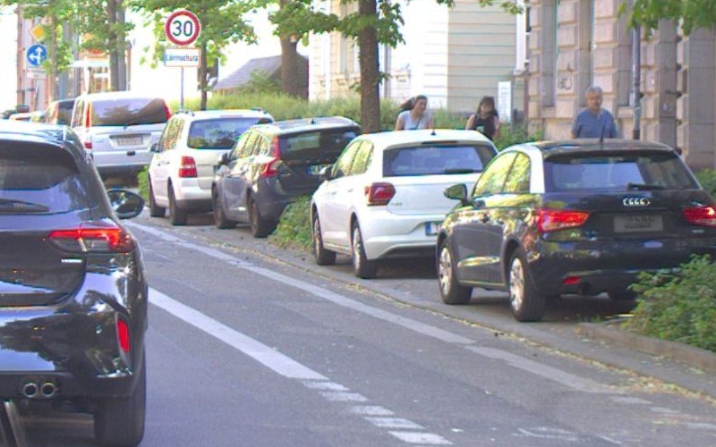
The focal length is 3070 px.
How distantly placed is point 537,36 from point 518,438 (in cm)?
4664

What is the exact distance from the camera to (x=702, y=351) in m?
20.4

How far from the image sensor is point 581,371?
1960 cm

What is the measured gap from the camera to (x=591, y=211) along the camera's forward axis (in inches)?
936

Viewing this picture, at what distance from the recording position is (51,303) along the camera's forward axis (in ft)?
41.4

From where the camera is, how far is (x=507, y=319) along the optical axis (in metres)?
24.3

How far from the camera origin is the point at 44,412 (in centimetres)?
1275

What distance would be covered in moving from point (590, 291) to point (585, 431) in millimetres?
8296

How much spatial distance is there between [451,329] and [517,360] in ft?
8.19

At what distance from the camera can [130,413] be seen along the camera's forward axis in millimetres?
13003

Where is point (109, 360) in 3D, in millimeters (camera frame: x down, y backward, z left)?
(559, -12549, 1017)

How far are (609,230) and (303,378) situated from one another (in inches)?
260

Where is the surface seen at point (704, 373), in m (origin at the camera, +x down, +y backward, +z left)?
(0.93, -19.46, -2.17)

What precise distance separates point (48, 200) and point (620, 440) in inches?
146

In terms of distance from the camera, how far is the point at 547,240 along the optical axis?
2440 cm

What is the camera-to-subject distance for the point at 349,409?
629 inches

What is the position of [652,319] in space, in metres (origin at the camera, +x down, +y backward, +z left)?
(0.70, -22.56, -2.15)

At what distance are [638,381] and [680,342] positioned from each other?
6.65 ft
